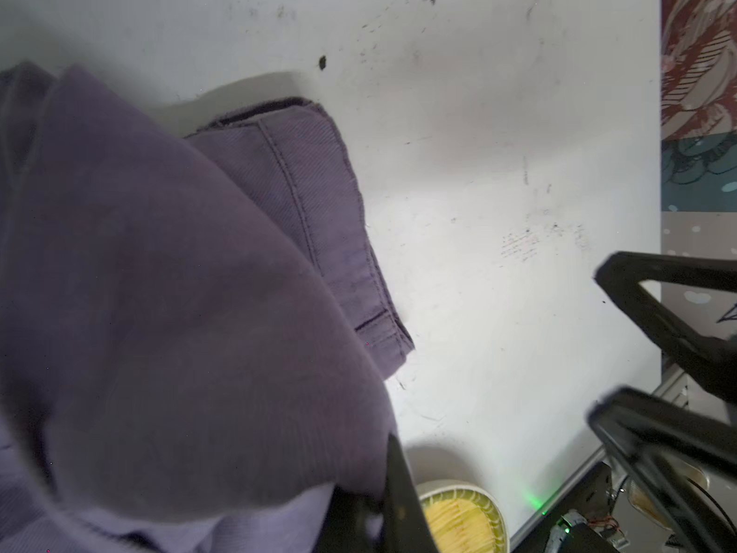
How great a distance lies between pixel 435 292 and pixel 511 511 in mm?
252

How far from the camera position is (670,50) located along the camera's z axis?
1.184ft

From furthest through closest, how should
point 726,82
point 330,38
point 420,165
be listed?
1. point 726,82
2. point 420,165
3. point 330,38

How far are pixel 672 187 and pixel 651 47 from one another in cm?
18.0

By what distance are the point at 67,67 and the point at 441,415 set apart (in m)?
0.297

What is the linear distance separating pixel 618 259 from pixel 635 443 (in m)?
0.076

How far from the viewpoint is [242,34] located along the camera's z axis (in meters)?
0.158

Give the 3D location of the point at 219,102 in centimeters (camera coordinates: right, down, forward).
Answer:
(-7.6, -8.3, 15.9)

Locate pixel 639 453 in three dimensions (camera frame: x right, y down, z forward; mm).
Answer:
(76, 46, 88)

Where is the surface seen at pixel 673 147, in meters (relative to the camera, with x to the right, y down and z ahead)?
(0.385, -0.152, 0.390)

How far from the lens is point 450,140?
224mm

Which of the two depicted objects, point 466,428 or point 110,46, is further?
point 466,428

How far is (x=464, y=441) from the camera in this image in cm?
27.9

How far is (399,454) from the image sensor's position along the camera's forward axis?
0.085 metres

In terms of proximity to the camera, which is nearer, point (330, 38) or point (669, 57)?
point (330, 38)

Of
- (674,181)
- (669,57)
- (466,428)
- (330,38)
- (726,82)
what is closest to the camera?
(330,38)

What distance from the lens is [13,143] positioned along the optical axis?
111 mm

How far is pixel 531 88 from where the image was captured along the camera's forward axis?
25.0 centimetres

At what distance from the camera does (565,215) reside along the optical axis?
11.52 inches

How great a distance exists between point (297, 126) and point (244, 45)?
0.170 ft

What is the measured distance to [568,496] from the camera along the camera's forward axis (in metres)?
0.363

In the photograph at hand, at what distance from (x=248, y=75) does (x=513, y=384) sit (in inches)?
12.14
